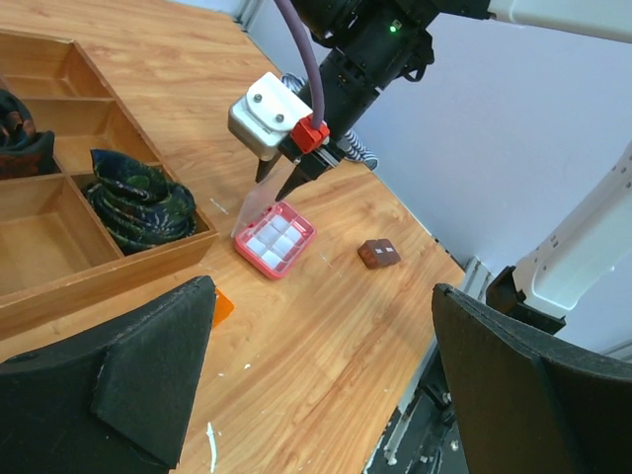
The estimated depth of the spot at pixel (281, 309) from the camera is 399 millimeters.
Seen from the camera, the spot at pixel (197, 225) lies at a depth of 345 millimeters.
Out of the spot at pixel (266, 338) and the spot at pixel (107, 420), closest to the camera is the spot at pixel (107, 420).
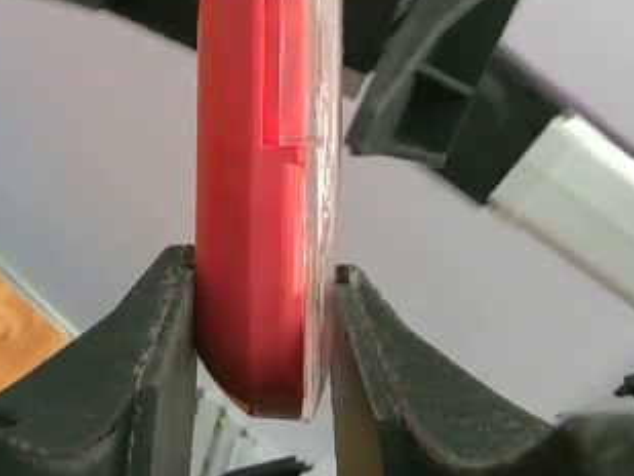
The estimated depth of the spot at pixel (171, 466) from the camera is 90 millimeters.
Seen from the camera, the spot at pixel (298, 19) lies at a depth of 122 millimeters.
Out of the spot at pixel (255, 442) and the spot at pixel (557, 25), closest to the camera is the spot at pixel (557, 25).
